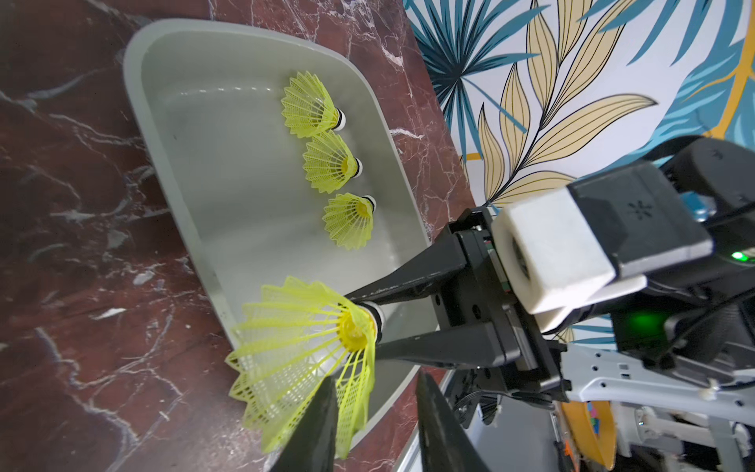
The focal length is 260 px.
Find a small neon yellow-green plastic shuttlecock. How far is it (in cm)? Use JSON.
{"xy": [313, 115], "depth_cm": 32.1}
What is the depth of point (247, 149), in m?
0.274
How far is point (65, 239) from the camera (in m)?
0.178
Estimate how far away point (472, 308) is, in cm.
15.9
